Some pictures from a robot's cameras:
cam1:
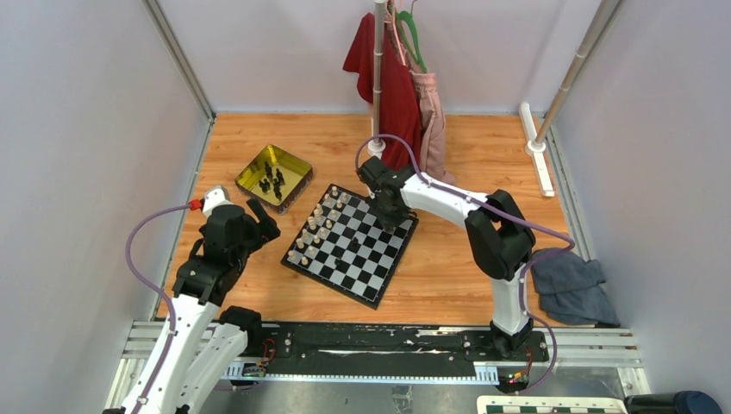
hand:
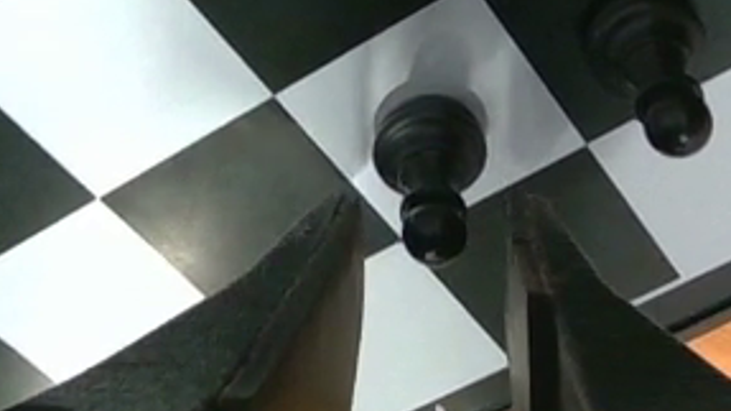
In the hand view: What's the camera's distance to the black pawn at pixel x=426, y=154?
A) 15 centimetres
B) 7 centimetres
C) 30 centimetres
A
